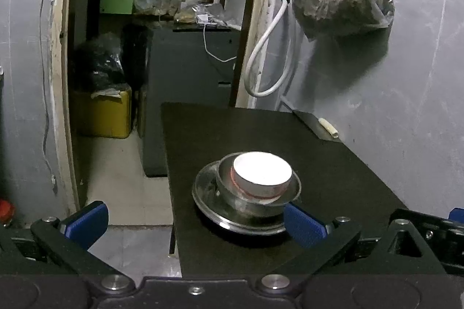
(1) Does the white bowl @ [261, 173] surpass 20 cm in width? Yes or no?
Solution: No
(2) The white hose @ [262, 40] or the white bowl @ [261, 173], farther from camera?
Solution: The white hose
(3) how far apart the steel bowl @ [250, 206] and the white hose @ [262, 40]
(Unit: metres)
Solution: 0.648 m
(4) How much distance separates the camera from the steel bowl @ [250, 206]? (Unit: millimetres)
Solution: 344 mm
